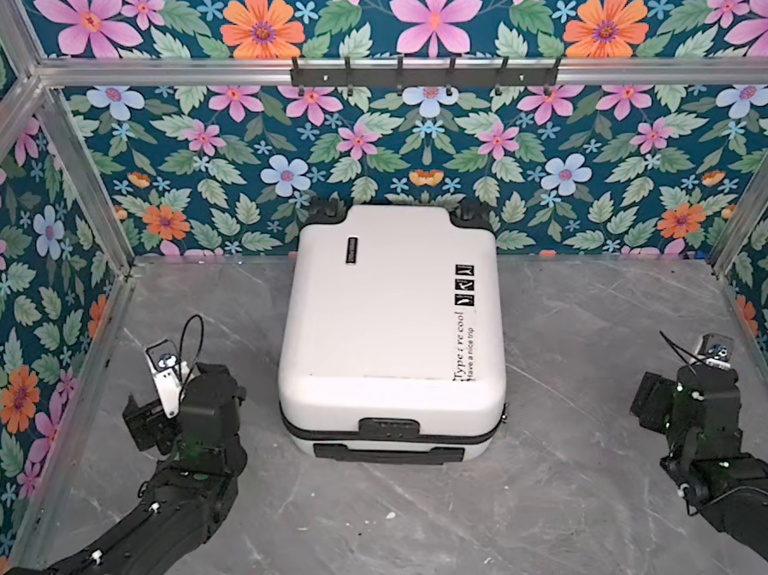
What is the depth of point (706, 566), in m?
0.850
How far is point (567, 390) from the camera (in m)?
1.033
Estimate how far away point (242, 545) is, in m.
0.883
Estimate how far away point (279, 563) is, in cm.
86.4
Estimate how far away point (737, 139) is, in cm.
106.0
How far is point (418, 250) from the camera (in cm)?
92.9
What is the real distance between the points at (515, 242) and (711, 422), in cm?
63.4
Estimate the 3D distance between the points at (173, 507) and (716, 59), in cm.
97.3
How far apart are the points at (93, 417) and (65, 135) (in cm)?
46.0
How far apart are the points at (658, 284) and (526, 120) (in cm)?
41.5
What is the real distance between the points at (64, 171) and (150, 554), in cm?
77.5
